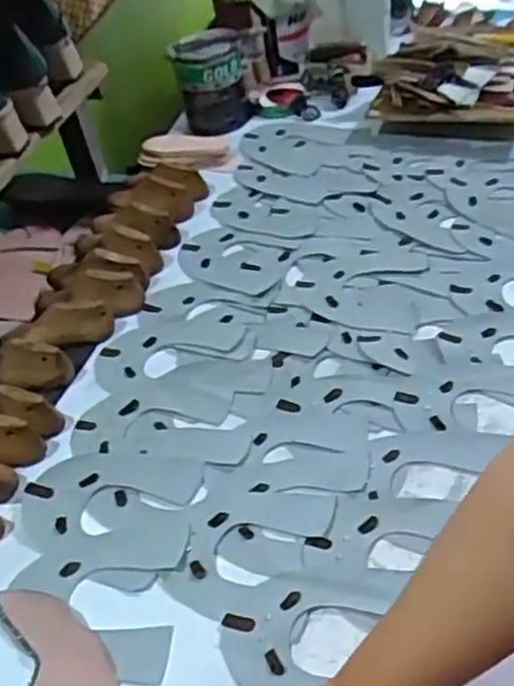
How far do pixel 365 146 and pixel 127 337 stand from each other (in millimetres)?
510

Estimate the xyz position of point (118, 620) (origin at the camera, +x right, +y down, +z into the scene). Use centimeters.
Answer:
(-12.5, 25.0, 66.4)

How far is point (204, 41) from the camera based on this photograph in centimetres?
120.9

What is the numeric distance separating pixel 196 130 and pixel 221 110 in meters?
0.06

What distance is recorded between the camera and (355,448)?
76.3cm

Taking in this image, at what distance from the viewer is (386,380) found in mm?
816

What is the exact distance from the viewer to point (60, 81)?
126.0 cm

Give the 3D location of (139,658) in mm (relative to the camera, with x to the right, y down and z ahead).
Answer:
(-101, 275, 635)

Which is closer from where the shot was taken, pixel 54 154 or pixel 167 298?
pixel 167 298

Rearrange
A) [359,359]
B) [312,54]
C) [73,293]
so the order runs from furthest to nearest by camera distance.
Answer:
[312,54] → [73,293] → [359,359]

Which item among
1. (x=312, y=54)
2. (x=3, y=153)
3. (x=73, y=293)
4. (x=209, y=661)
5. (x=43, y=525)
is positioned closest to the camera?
(x=209, y=661)

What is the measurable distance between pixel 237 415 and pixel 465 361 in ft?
0.87

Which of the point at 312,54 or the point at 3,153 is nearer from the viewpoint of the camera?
the point at 3,153

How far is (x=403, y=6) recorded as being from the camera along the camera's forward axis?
1870 millimetres

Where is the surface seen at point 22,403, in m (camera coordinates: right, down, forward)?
(-0.250, 0.067, 0.826)

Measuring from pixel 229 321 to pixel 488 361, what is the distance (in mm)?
325

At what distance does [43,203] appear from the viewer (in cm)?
143.1

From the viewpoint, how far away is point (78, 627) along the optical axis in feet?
2.18

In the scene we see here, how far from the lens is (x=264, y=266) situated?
1.01 m

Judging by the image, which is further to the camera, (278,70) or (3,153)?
(278,70)

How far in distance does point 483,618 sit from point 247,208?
0.79m

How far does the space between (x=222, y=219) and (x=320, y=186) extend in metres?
0.15

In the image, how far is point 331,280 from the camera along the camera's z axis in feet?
3.16
